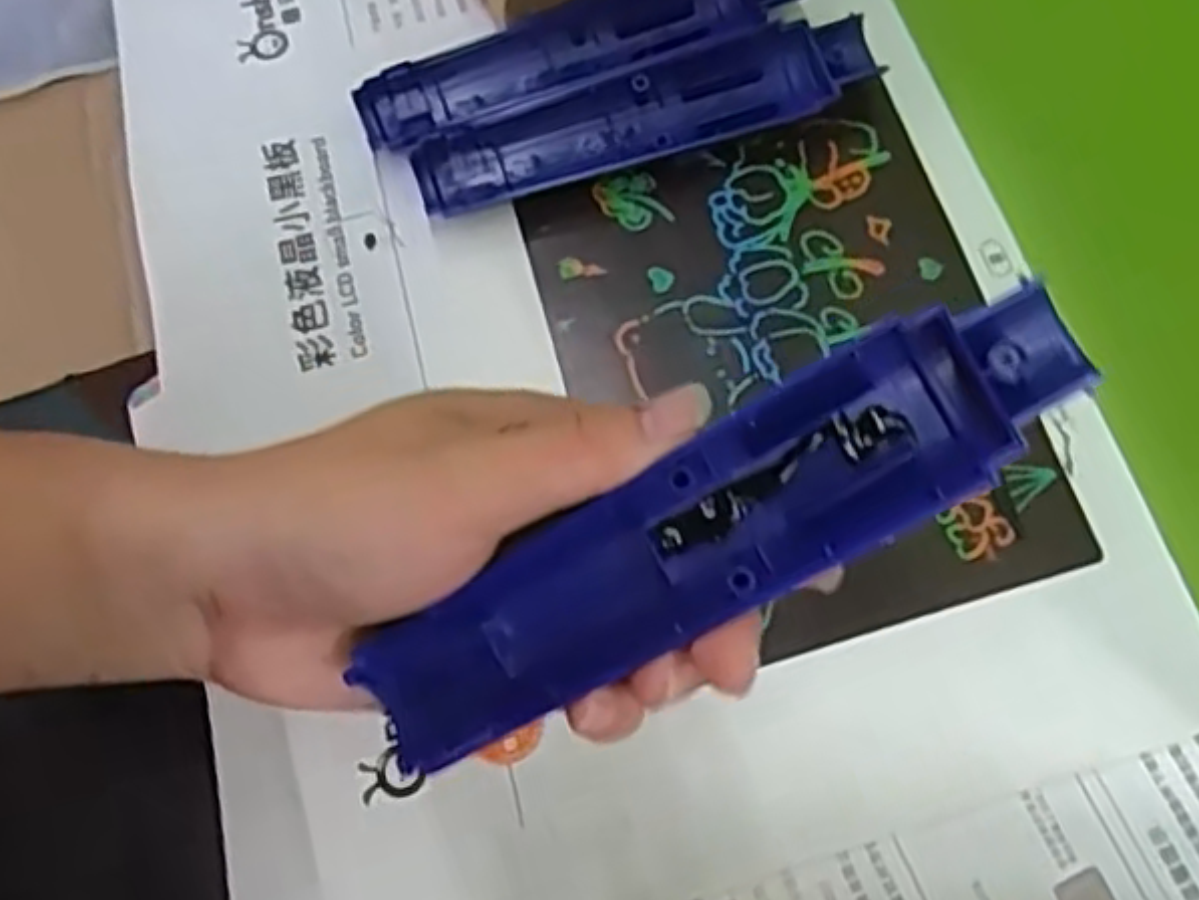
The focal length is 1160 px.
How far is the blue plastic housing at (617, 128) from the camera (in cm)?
42.1
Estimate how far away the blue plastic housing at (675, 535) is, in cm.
24.8
